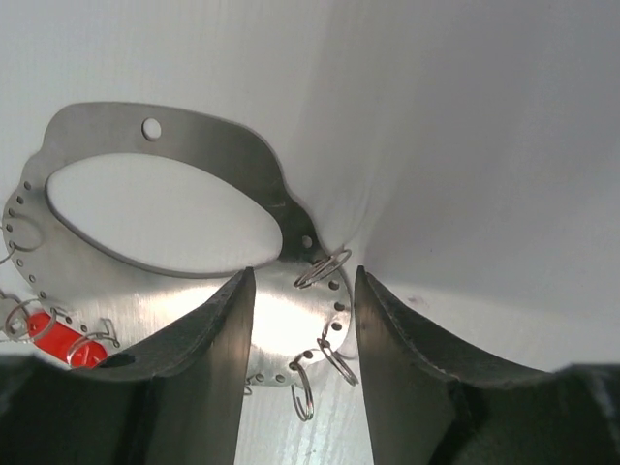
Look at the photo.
Q1. Report the depth value at the point at [274, 79]. Tell me briefly.
A1. The depth is 6 inches.

Q2. So which is further, the point at [460, 100] or the point at [50, 230]? Tell me briefly.
A2. The farther one is the point at [50, 230].

Q3. Which of the point at [610, 175] and the point at [182, 54] is at the greater distance from the camera? Tell me briefly.
A3. The farther one is the point at [182, 54].

Q4. Checking: how far is the point at [108, 102] from my camera right now? Tell me briefly.
A4. Estimated at 6 inches.

Q5. what is distance of the point at [331, 378] to the camera
Tell me briefly.
A5. It's about 7 inches away.

Q6. If I drew a straight line from the point at [610, 175] to the point at [274, 79], how long would it be? Tell me briefly.
A6. Looks like 4 inches.

